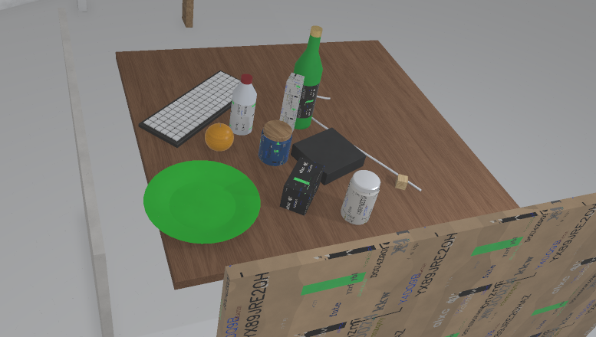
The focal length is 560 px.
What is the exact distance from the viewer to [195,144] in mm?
1468

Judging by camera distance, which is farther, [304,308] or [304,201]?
[304,201]

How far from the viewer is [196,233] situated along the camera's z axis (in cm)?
123.8

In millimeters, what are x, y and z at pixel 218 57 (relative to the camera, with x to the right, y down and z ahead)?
(-256, -356, 1791)

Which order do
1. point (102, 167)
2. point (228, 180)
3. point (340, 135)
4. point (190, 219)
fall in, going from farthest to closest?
1. point (102, 167)
2. point (340, 135)
3. point (228, 180)
4. point (190, 219)

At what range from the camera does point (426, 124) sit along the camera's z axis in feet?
5.609

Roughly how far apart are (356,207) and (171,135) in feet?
1.708

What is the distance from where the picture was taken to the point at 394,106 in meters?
1.755

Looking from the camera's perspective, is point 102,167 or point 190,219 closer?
point 190,219

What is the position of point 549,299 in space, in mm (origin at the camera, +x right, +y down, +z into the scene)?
(492, 257, 1081)

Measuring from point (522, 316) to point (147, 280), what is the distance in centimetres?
131.6

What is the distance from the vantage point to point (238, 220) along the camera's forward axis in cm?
128.2

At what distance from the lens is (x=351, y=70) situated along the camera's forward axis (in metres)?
1.872

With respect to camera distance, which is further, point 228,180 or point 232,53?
point 232,53

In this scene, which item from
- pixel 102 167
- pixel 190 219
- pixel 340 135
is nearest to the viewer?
pixel 190 219

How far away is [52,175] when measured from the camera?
2263 millimetres

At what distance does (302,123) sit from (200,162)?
0.336 metres

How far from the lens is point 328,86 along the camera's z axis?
177.3 centimetres

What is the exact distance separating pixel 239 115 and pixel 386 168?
424mm

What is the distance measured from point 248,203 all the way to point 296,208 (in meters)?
0.114

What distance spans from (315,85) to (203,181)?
401mm

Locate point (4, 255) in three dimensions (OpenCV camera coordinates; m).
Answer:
(-1.020, 0.303, 1.953)

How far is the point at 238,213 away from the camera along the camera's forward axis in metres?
1.304
